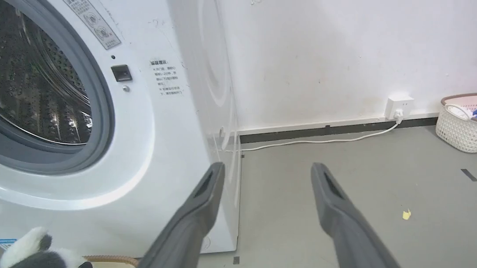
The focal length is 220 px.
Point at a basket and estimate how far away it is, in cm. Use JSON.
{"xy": [476, 135], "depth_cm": 74.7}
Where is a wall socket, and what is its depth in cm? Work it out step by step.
Pixel: (399, 101)
Opposite edges: (386, 107), (412, 107)
Apparent size = 412 - 386 = 26 px
Physical size ≈ 10.8 cm
Distance from the camera = focal length * physical size / apparent size = 220 * 10.8 / 26 = 91.4 cm
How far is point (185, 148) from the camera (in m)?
0.355
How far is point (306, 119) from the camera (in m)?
0.935
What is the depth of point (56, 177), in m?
0.407
